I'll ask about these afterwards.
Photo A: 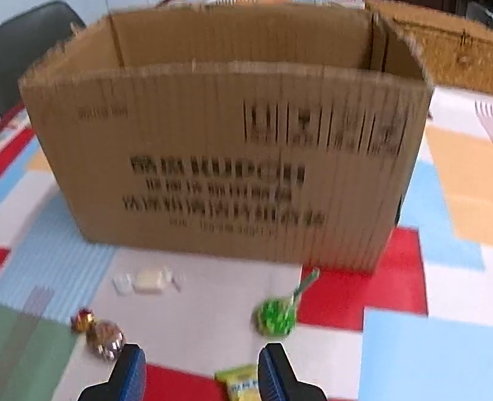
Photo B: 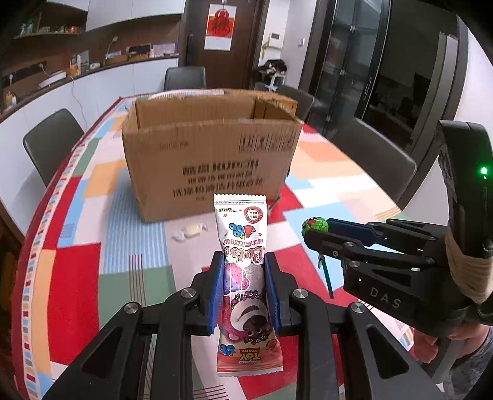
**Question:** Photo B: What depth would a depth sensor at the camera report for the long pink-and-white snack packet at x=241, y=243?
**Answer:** The camera is 12.6 cm from the long pink-and-white snack packet at x=241, y=243.

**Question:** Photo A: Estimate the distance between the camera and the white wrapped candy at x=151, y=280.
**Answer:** 25.3 cm.

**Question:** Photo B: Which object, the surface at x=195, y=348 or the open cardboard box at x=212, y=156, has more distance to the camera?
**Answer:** It's the open cardboard box at x=212, y=156.

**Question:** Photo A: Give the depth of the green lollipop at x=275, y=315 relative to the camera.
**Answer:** Depth: 21.8 cm.

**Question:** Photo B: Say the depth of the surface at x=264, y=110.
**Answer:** Estimated at 33.0 cm.

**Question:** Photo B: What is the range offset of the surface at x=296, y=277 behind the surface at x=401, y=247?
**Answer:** Roughly 11.4 cm farther from the camera.

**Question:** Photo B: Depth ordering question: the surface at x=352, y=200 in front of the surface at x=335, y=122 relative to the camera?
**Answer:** Yes

